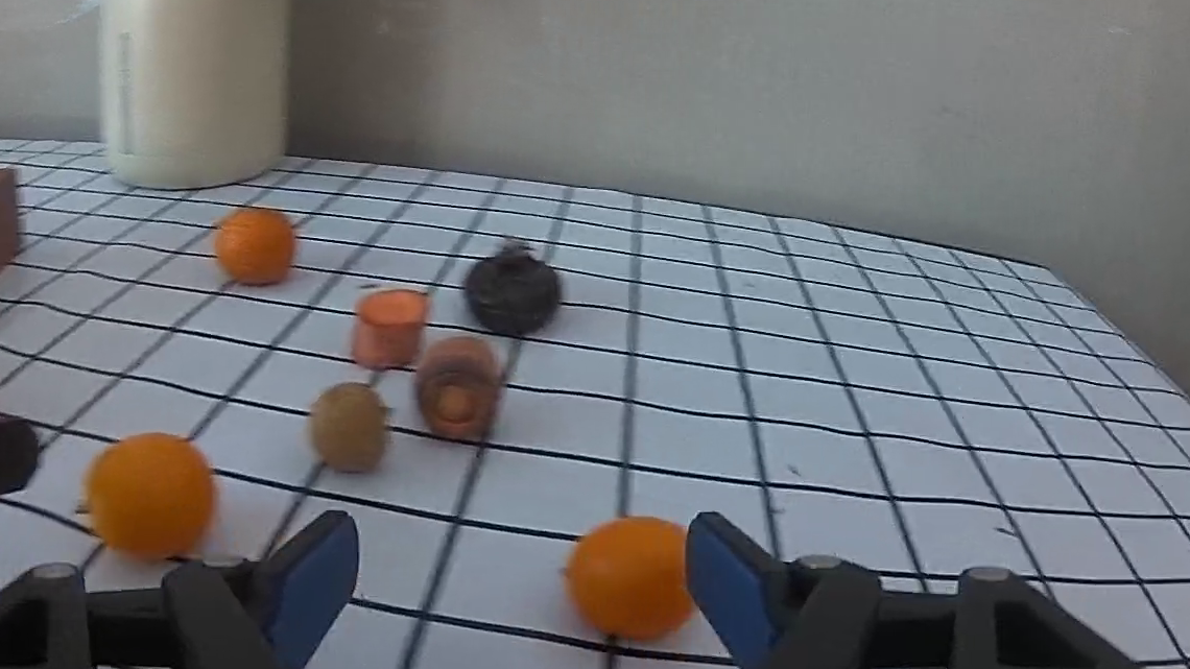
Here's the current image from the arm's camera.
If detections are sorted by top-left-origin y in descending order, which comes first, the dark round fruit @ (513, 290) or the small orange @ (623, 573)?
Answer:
the small orange
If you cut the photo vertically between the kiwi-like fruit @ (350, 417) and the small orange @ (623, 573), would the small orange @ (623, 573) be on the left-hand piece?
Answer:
no
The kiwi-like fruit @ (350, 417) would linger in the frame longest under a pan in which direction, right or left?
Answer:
left
